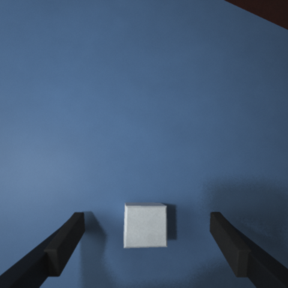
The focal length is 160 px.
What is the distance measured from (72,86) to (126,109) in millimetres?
55

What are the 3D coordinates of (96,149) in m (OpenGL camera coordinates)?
(-0.042, -0.005, -0.142)

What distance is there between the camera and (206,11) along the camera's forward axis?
0.200m

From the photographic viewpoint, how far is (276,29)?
8.26 inches

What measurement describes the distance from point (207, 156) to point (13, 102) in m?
0.181

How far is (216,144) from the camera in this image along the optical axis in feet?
0.521

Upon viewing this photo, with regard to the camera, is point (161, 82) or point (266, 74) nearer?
point (161, 82)

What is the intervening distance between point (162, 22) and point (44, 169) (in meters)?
0.198

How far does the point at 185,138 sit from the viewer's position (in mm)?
156

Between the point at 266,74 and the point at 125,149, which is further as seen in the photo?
the point at 266,74

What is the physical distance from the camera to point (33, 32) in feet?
0.528

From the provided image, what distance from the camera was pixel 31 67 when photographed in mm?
152

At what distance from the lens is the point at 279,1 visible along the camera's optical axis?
62.76 inches

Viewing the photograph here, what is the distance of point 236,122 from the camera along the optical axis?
168 mm

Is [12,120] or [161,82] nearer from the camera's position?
[12,120]

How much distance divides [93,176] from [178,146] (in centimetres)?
8.1

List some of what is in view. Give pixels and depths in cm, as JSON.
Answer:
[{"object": "block", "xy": [145, 225], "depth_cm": 11.1}]

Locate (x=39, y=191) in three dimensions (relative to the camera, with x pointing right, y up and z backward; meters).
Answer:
(-0.082, -0.038, -0.128)
